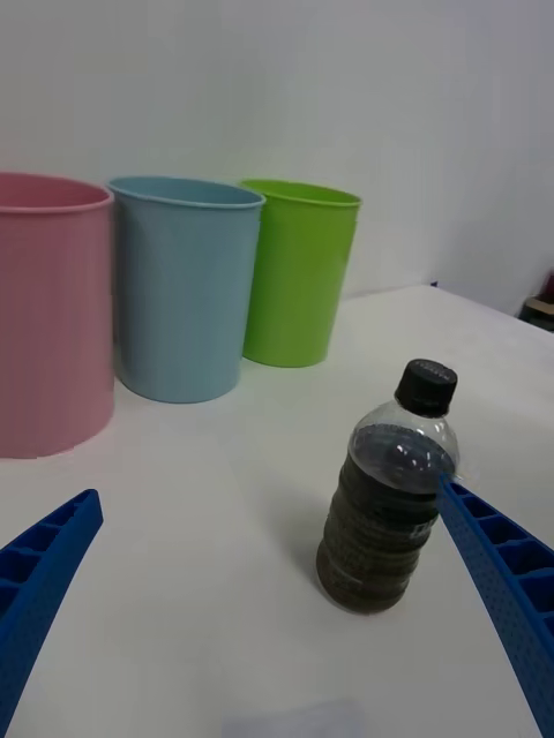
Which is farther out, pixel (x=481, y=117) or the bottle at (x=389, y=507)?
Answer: Looking at pixel (x=481, y=117) and the bottle at (x=389, y=507), the one further back is pixel (x=481, y=117).
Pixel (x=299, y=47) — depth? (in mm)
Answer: The range from the camera to pixel (x=299, y=47) is 588 mm.
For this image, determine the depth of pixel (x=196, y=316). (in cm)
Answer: Pixel (x=196, y=316) lies at roughly 47.2 cm from the camera.
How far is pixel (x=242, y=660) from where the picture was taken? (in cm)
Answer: In camera coordinates, pixel (x=242, y=660) has a depth of 28.0 cm.
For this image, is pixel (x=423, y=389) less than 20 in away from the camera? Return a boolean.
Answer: True
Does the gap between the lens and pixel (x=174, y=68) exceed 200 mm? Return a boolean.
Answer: True
